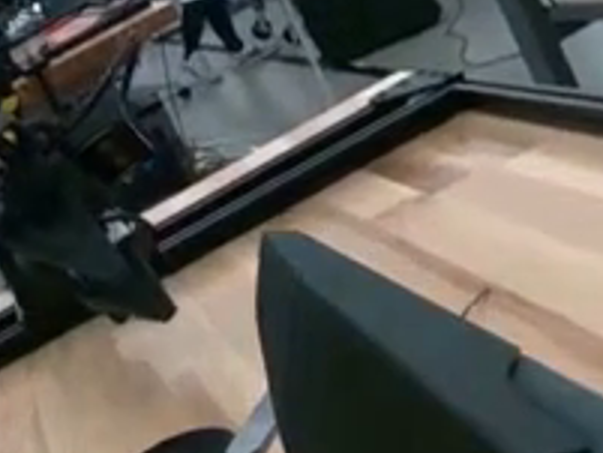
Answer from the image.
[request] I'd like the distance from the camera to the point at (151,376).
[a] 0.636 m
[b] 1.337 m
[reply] [a]
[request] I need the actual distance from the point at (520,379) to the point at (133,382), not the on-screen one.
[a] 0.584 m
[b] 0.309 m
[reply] [a]
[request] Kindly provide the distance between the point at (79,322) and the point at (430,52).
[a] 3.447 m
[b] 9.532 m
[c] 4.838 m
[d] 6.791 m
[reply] [a]
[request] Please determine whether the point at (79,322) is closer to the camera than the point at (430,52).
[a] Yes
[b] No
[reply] [a]
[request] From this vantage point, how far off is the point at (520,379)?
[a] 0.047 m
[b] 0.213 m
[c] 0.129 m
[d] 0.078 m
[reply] [d]
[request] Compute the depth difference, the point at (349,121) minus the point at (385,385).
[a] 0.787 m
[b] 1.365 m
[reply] [a]
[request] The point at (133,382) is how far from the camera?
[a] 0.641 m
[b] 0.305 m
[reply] [a]
